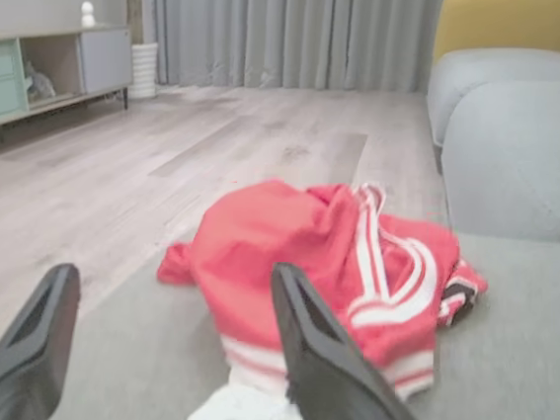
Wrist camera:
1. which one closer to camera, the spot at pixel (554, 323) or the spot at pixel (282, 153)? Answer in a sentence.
In this photo, of the spot at pixel (554, 323) and the spot at pixel (282, 153), the one closer to the camera is the spot at pixel (554, 323).
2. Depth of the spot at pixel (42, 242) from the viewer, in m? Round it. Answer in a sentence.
Along the camera's viewing axis, the spot at pixel (42, 242) is 1.3 m out.
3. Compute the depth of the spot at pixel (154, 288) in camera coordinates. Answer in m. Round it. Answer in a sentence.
From where the picture was taken, the spot at pixel (154, 288) is about 0.4 m away.
